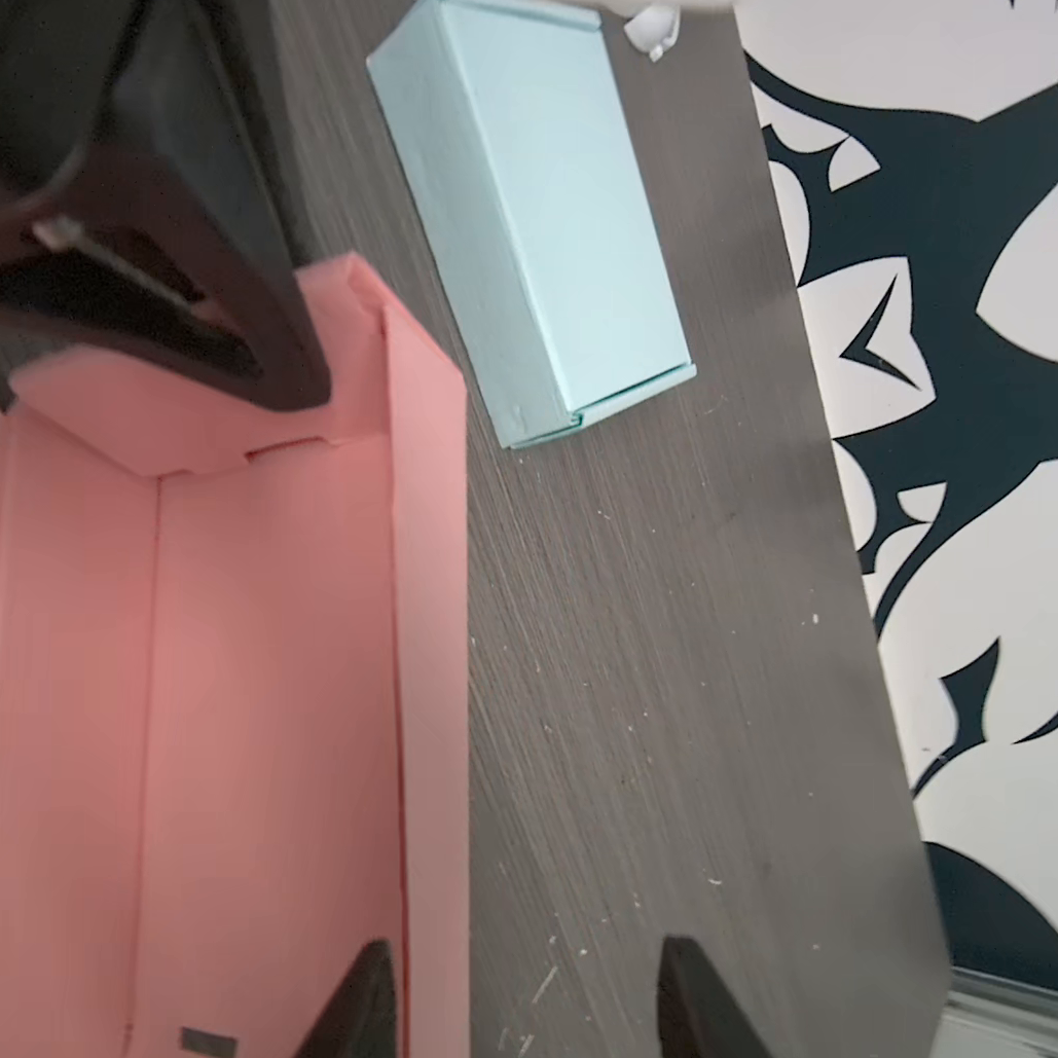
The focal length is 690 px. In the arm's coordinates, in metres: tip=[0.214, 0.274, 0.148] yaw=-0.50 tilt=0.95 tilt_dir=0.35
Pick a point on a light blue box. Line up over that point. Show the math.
Light blue box: pixel (491, 69)
Going straight down, the gripper lands at: (184, 843)
Offset right in the image ≈ 0.070 m
Offset up in the image ≈ 0.254 m
Image right, in the arm's axes = (cos(yaw), sin(yaw)) = (cos(-0.50), sin(-0.50)) = (0.878, -0.479)
Image up, in the arm's axes = (-sin(yaw), cos(yaw)) = (0.479, 0.878)
Move = offset right × image right + offset up × image up = 0.070 × (0.878, -0.479) + 0.254 × (0.479, 0.878) = (0.183, 0.189) m
New position = tip + move = (0.214, 0.274) + (0.183, 0.189) = (0.397, 0.463) m
Distance to move = √(0.183² + 0.189²) = 0.263 m
Lined up before the move (within 0.02 m)? 0.263 ≥ 0.02, so no
